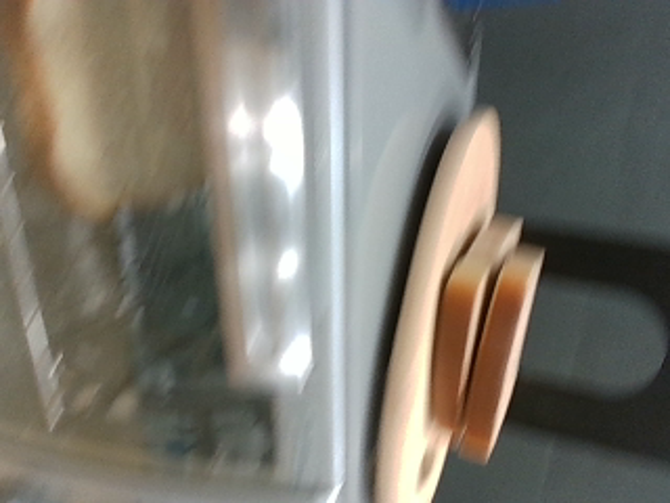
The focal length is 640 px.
the spot at pixel [143, 474] depth from viewpoint (centimeters): 24.8
sensor-to-spot at pixel [116, 401] distance (centimeters): 27.8
closer one (the spot at pixel [543, 97], the spot at pixel [428, 193]): spot at pixel [428, 193]
range to the spot at pixel [631, 357] (centimeters): 49.8
camera-to-spot at pixel [553, 49] distance (centimeters): 45.5
camera depth of the spot at pixel [581, 70] (centimeters): 45.1
